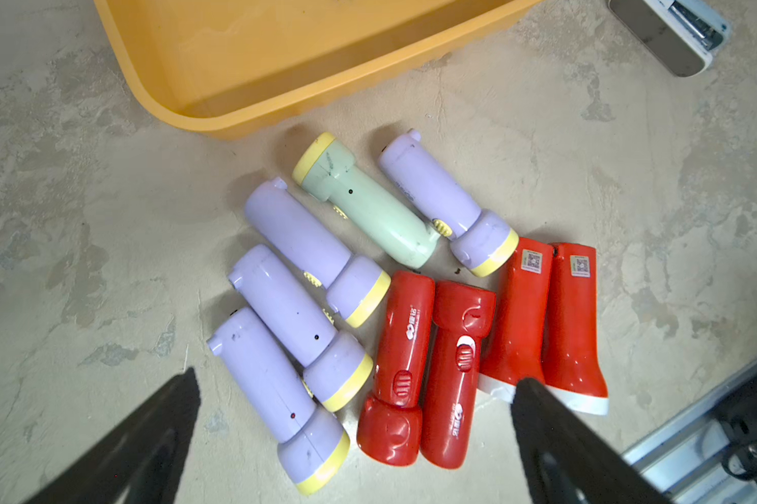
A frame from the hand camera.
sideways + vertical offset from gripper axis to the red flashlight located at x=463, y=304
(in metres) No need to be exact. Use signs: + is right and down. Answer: [0.07, 0.08]
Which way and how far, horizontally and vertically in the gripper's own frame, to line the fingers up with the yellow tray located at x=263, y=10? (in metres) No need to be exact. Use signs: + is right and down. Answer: [-0.08, -0.09]
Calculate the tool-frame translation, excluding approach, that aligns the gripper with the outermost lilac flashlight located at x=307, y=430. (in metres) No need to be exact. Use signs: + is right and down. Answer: [-0.03, 0.14]
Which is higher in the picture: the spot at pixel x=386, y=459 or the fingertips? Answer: the fingertips
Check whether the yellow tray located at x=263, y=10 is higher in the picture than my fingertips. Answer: yes
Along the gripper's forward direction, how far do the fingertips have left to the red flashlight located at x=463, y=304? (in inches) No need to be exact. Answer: 5
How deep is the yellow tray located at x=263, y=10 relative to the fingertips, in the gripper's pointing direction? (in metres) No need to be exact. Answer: 0.28
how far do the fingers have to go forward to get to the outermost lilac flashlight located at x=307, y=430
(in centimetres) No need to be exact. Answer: 8
